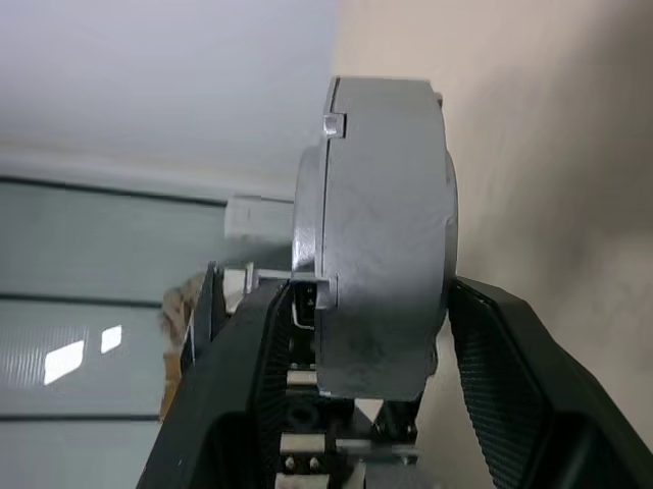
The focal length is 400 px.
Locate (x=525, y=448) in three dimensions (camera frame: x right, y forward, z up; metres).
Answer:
(0.033, 0.065, -0.033)

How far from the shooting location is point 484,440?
0.079 meters

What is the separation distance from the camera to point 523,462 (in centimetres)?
6.5

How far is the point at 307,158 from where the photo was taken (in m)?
0.106

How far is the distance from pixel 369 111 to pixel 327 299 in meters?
0.048

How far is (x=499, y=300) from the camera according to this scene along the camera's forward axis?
0.078 m

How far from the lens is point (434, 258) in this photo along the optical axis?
0.290ft

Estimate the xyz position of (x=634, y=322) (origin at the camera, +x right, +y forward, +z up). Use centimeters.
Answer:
(10.9, 14.0, -2.8)

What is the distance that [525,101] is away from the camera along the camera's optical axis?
20.2 centimetres

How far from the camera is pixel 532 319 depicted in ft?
0.243

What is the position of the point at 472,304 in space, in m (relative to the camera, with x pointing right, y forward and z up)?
(0.031, 0.082, -0.012)

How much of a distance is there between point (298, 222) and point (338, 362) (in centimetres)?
3.5

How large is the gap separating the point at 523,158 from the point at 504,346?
160 mm

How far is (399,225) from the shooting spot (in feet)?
0.291

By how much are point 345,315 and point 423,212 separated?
29 mm

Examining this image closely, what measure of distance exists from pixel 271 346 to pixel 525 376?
0.139 feet

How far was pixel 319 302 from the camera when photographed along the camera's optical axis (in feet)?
0.293

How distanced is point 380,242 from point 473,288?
0.86 inches
